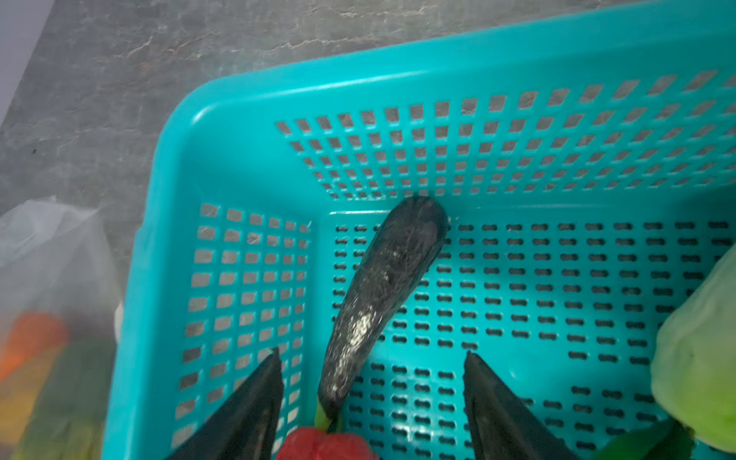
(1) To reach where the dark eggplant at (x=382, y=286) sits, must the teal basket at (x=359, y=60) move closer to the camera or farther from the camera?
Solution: farther
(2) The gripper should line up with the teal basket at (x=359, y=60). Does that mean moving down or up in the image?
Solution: up
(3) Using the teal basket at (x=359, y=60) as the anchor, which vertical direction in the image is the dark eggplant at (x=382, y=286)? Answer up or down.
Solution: down
